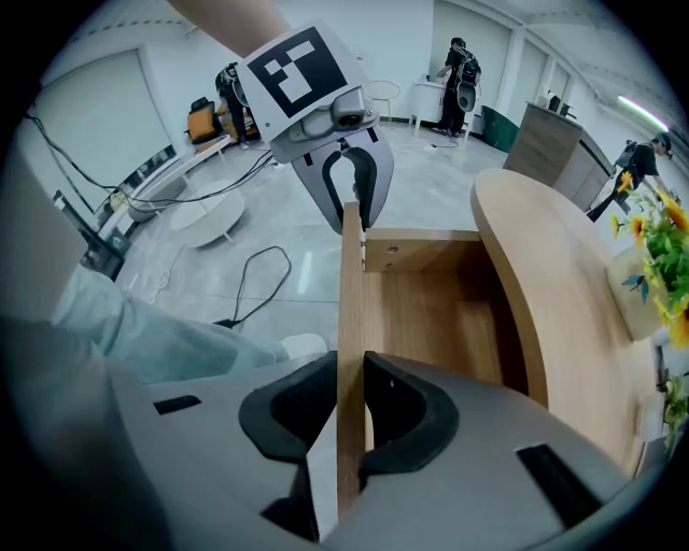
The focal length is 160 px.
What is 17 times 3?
17 times 3 is 51.
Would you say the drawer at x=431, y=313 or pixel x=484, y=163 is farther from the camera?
Pixel x=484, y=163
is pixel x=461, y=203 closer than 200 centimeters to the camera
Yes
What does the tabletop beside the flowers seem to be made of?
It seems to be made of light-coloured wood.
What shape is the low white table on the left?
The low white table has a rounded top.
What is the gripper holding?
The edge of a wooden drawer front
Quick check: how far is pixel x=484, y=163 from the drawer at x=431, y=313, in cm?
232.0 centimeters
